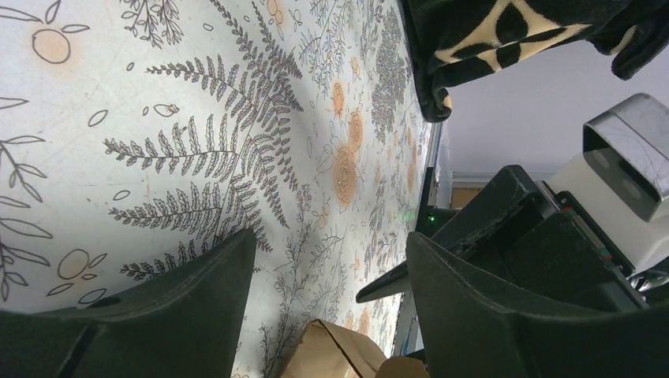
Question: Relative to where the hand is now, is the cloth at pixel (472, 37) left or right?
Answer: right

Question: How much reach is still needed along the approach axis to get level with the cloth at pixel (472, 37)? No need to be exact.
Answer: 30 cm

